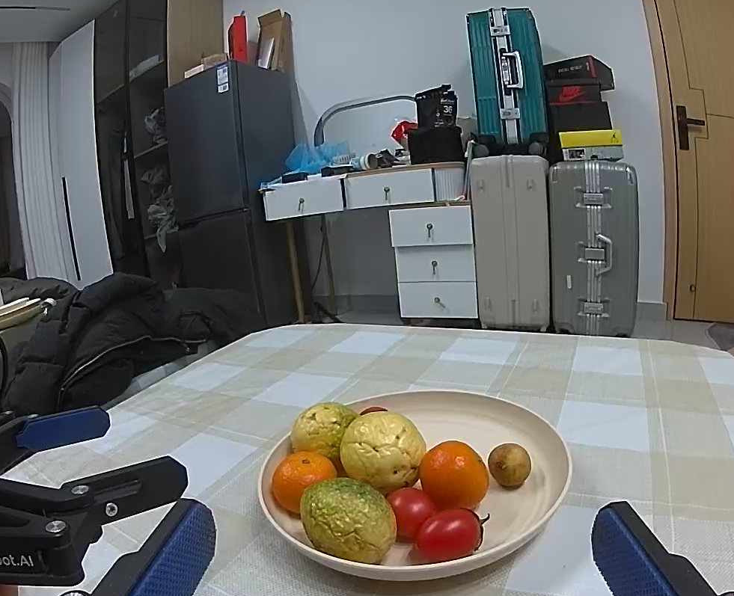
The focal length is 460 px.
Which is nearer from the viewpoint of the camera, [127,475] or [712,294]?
[127,475]

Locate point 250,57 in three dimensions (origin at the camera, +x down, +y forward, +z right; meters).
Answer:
(-1.458, 2.421, -0.706)

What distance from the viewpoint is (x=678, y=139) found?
1758 mm

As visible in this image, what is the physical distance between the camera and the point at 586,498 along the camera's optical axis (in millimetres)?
242

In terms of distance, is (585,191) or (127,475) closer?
(127,475)

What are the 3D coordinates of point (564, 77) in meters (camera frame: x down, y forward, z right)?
(-1.022, 1.744, 0.835)

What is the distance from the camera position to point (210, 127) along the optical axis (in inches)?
85.28

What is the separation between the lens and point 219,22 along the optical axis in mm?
2493

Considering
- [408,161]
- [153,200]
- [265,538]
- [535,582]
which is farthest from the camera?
[153,200]

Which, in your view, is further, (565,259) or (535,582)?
(565,259)

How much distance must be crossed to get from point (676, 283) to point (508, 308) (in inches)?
37.96

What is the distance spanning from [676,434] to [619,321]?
154.0 cm

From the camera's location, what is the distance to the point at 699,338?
1.65 m

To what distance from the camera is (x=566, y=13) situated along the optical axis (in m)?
1.81

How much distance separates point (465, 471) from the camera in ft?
0.77

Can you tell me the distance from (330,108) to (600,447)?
95.41 inches

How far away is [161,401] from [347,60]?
7.552ft

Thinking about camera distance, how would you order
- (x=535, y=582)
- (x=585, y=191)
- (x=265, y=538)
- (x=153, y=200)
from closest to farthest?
1. (x=535, y=582)
2. (x=265, y=538)
3. (x=585, y=191)
4. (x=153, y=200)

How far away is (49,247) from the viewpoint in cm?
294.3

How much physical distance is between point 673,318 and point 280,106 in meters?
2.34

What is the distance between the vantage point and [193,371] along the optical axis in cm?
57.4

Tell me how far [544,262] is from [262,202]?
1.37 meters

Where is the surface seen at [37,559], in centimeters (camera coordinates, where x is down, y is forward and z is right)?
(7.0, 9.3, -10.1)
